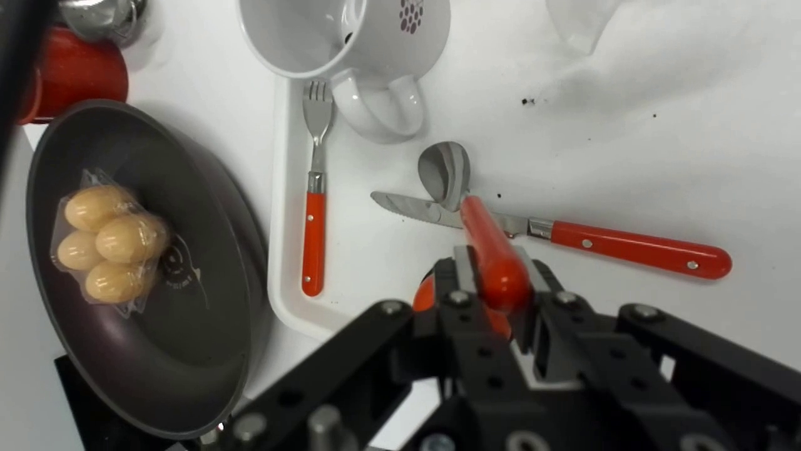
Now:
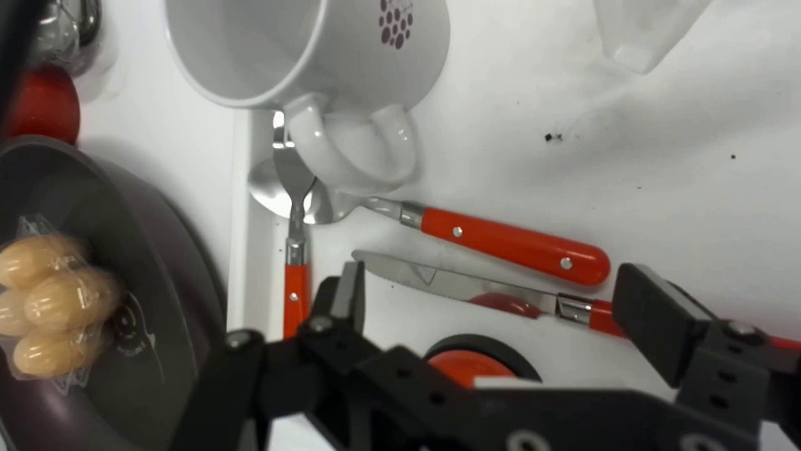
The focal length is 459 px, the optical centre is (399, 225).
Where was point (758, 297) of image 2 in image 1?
[669, 217]
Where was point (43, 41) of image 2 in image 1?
[98, 17]
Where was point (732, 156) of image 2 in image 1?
[654, 115]
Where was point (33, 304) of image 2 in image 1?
[104, 240]
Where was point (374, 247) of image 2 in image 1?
[389, 189]
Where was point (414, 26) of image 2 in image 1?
[424, 16]
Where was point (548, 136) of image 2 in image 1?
[524, 101]
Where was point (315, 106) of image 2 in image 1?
[353, 77]
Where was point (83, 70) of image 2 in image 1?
[131, 42]
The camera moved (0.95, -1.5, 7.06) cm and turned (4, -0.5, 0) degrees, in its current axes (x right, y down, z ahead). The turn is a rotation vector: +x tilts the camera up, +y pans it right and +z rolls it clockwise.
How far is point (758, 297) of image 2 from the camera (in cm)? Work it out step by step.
Same point in image 1: (669, 217)
Lens distortion: small
With the camera's turn undone = (669, 217) rotated by (-4, 0.5, 0) degrees = (675, 249)
Parallax in x = 675 - 758 = -83 px
Pixels from centre = 675 - 399 = 276 px
Depth = (focal length * move right - pixels from centre * move ahead) / parallax = (459 * 0.95 - 276 * 7.06) / (-83) = (436.05 - 1948.56) / (-83) = -1512.51 / (-83) = 18.2 cm
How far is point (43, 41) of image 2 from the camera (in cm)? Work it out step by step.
Same point in image 1: (98, 17)
Lens distortion: small
With the camera's turn undone = (98, 17) rotated by (-4, 0.5, 0) degrees = (112, 56)
Parallax in x = 112 - 43 = 69 px
Pixels from centre = 112 - 399 = -287 px
Depth = (focal length * move right - pixels from centre * move ahead) / parallax = (459 * 0.95 - (-287) * 7.06) / 69 = (436.05 - (-2026.22)) / 69 = 2462.27 / 69 = 35.7 cm
